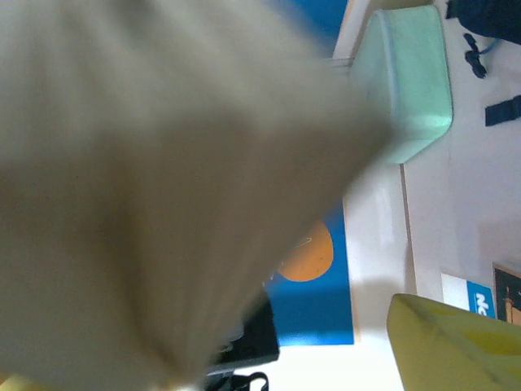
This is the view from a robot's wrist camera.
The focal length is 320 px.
[request] Which way is the backpack seen at [489, 18] from the hand, and how far along each of the hand's axes in millimeters?
[reply] Move 256 mm right, 92 mm up and 342 mm forward.
[request] In 3D, how far are the fingertips from the dark strap seen at [507, 110] in millimeters?
[reply] Around 415 mm, I'd say.
